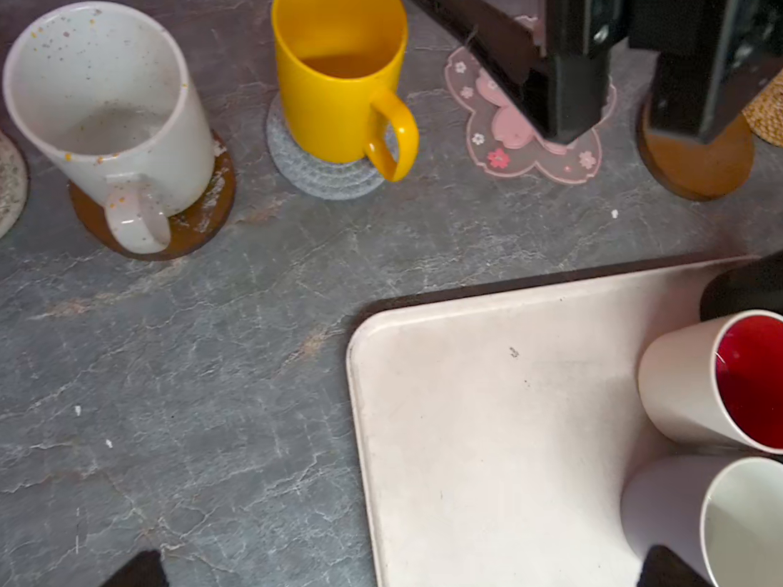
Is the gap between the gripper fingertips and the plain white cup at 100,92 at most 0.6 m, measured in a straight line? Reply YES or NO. YES
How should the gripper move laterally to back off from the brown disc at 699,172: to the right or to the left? left
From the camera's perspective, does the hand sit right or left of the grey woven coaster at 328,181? right
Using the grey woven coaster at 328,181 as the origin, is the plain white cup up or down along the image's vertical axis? up
